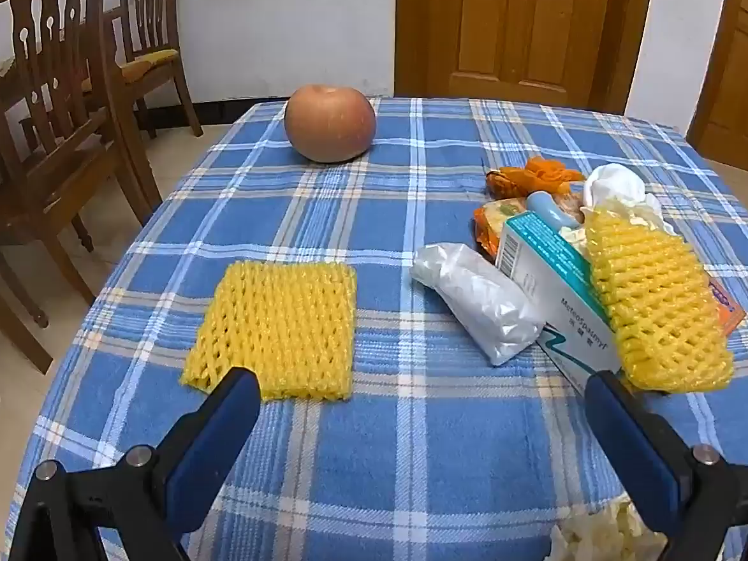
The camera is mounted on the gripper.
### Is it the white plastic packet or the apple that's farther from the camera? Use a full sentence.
Of the white plastic packet and the apple, the camera is farther from the apple.

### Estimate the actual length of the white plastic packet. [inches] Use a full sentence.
Taking its longest dimension, the white plastic packet measures about 2.8 in.

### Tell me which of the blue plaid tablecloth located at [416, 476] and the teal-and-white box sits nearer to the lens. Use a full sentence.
Comparing how far the blue plaid tablecloth and the teal-and-white box are from the camera, the nearer is the blue plaid tablecloth.

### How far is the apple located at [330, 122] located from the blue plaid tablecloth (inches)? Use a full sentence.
Between the apple and the blue plaid tablecloth, the distance is 9.9 in.

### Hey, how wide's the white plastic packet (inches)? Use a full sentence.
The span of the white plastic packet from edge to edge is 1.2 in.

